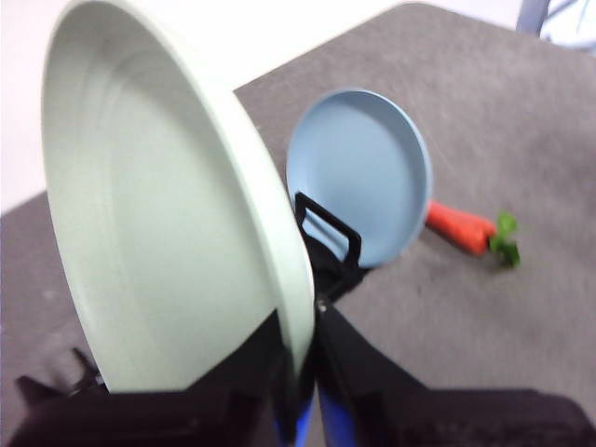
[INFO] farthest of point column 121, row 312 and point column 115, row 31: point column 121, row 312
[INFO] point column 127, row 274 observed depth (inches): 8.3
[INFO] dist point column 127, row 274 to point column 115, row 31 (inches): 4.4
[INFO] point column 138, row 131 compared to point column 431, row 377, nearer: point column 138, row 131
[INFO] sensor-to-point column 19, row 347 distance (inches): 19.4
